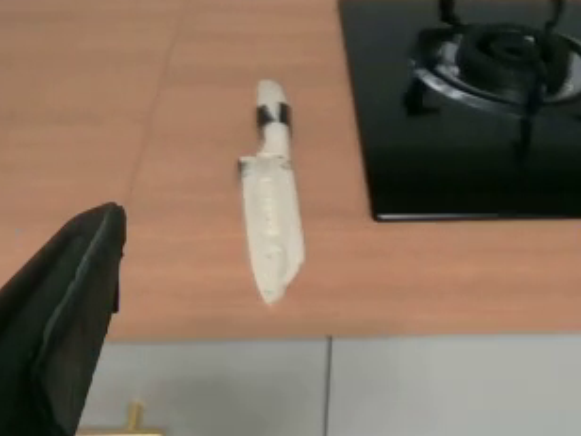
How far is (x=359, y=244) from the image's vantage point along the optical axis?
17.09 inches

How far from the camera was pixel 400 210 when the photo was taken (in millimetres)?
458

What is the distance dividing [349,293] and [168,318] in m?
0.12

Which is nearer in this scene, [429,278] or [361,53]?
[429,278]

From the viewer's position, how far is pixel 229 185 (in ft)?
1.59

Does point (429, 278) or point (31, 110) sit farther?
point (31, 110)

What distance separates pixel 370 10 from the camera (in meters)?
0.72

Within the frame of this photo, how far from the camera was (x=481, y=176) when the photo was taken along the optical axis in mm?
490

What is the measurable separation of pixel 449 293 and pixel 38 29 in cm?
53.8

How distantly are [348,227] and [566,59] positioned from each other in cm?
32.4

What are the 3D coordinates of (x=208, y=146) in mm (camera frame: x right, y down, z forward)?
(-68, -60, 524)

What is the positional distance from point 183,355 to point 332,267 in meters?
0.11

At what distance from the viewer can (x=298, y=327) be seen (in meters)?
0.38

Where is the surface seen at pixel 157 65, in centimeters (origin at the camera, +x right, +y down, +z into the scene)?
(-13.2, -15.3, 63.0)

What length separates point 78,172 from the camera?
495 millimetres

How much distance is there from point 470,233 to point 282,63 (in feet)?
0.95

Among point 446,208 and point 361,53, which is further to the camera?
point 361,53

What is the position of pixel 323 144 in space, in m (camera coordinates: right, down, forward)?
(0.029, -0.062, 0.525)

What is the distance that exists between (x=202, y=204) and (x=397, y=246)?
14.7 centimetres

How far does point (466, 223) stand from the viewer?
17.78 inches

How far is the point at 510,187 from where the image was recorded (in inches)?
18.88
